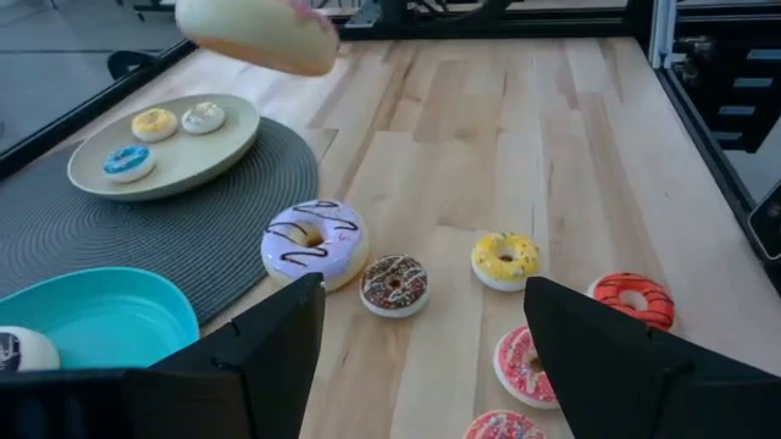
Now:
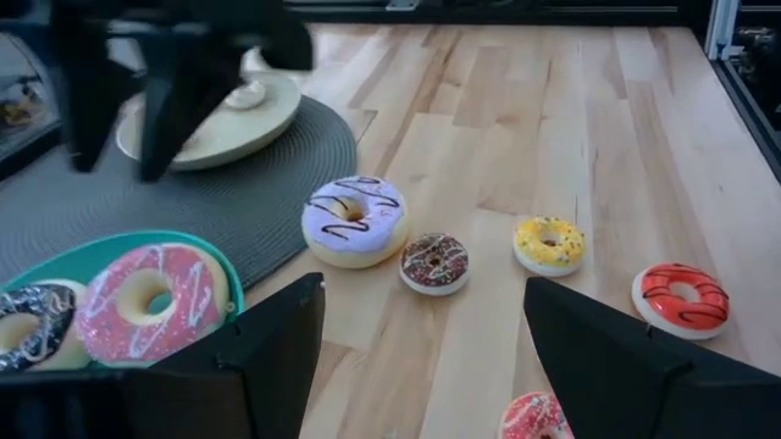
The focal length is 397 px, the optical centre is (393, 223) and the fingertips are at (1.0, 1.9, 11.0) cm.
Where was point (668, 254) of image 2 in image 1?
[618, 263]
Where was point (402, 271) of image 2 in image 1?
[362, 295]
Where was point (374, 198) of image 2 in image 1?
[333, 222]
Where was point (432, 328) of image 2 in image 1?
[394, 351]
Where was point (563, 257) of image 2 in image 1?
[518, 272]
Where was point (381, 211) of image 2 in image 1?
[339, 235]
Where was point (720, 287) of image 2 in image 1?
[666, 293]
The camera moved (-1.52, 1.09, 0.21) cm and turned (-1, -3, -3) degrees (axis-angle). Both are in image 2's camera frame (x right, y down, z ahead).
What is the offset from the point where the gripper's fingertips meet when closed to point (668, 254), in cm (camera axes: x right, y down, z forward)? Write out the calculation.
In image 1: (618, 263)
Lens distortion: small
With the camera's turn undone = (618, 263) rotated by (1, 3, 3) degrees = (644, 270)
Shift in x = 644 - 668 = -24 px
Pixels from centre = 644 - 393 = 251 px
Depth = (focal length * move right - pixels from centre * move ahead) / shift = (397 * (-1.52) - 251 * 0.21) / (-24) = (-603.44 - 52.71) / (-24) = -656.15 / (-24) = 27.3 cm
Right of the camera: about 19.1 cm
Down from the camera: about 2.1 cm
Offset = (right, down, depth) - fingertips = (19.1, 2.1, 27.3) - (1.0, 1.9, 11.0) = (18.1, 0.2, 16.3) cm
Between the fingers? no
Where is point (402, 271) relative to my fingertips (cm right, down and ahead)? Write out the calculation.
In image 1: (362, 295)
Lens distortion: small
With the camera's turn undone = (362, 295) rotated by (1, 3, 3) degrees = (379, 286)
Shift in x = 379 - 402 = -23 px
Pixels from centre = 379 - 393 = -14 px
Depth = (focal length * move right - pixels from centre * move ahead) / shift = (397 * (-1.52) - (-14) * 0.21) / (-23) = (-603.44 - (-2.94)) / (-23) = -600.5 / (-23) = 26.1 cm
Right of the camera = (x - centre x) * depth / focal length = (402 - 393) * 26.1 / 397 = 0.6 cm
Down from the camera = (y - centre y) * depth / focal length = (271 - 223) * 26.1 / 397 = 3.2 cm
Offset = (right, down, depth) - fingertips = (0.6, 3.2, 26.1) - (1.0, 1.9, 11.0) = (-0.4, 1.3, 15.1) cm
Between the fingers? no
